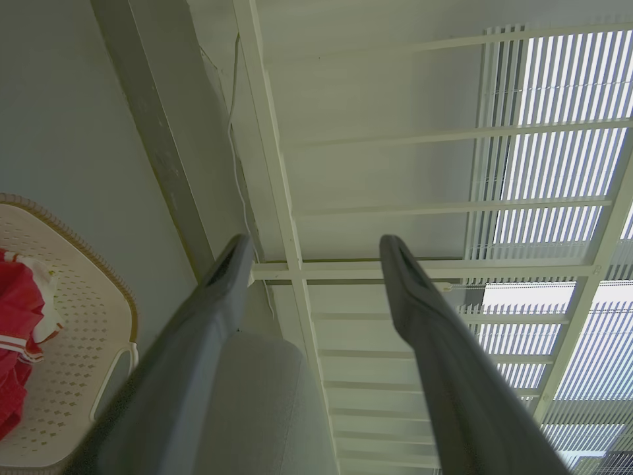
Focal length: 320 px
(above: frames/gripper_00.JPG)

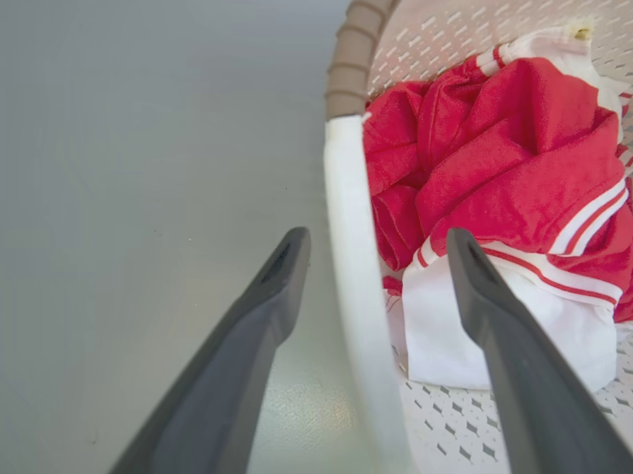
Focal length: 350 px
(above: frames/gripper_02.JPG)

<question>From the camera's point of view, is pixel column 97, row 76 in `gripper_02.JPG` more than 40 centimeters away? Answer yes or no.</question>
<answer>No.</answer>
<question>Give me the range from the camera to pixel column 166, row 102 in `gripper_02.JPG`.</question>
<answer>20.9 centimeters.</answer>
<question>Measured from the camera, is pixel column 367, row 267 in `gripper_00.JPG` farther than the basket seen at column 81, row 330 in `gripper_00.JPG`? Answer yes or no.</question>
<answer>Yes.</answer>
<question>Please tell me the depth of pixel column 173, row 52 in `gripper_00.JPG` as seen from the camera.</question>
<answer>67.0 centimeters.</answer>
